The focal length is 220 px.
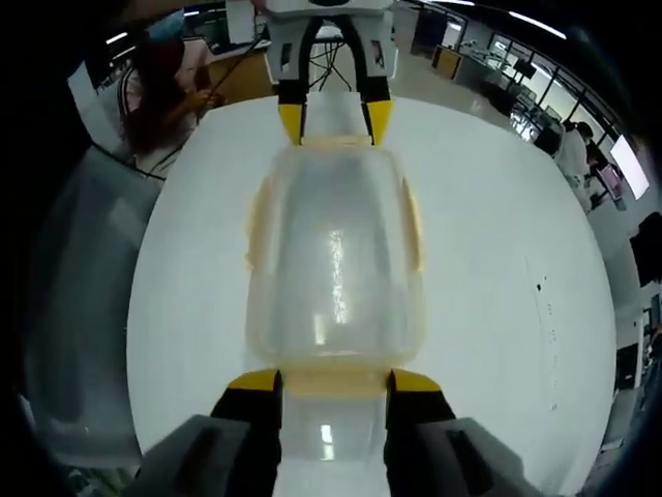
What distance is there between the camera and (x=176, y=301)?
20.1cm

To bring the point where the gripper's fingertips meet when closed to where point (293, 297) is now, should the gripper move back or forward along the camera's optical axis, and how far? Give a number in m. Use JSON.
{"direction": "forward", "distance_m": 0.040}

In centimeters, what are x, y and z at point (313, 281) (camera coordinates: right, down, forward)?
(-1.5, 1.3, 17.2)

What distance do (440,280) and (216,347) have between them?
0.814 ft

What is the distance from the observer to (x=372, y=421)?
16.4 centimetres

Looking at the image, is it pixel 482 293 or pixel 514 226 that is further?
pixel 514 226

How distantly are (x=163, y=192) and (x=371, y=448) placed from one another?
17.67 inches

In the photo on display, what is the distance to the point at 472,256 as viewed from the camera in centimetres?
23.7

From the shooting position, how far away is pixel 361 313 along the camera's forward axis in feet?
0.532

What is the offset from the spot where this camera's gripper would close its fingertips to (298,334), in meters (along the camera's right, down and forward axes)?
(-0.037, -0.003, 0.030)

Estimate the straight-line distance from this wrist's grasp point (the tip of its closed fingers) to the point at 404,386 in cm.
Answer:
4.8

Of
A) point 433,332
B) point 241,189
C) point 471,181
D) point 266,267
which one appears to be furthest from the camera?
point 471,181

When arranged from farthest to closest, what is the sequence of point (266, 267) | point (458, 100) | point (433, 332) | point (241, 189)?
1. point (458, 100)
2. point (241, 189)
3. point (433, 332)
4. point (266, 267)

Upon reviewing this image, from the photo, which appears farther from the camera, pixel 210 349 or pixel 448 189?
pixel 448 189

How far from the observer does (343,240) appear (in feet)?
0.594

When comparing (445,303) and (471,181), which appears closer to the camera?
(445,303)

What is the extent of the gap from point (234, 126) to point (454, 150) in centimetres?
42.9

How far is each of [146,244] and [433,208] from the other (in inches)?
16.01

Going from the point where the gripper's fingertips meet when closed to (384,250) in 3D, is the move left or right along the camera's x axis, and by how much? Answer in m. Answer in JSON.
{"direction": "right", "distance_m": 0.032}

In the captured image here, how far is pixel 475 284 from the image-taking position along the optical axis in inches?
8.73

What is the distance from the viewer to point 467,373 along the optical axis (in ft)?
0.595

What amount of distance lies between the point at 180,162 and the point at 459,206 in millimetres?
474

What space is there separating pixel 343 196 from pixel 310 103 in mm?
340

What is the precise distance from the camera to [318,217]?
0.187m

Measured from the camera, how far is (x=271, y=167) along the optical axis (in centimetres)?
28.1

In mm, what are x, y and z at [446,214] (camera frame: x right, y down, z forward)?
(153, -68, 260)

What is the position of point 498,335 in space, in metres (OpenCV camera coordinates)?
(0.199, 0.085, 0.197)
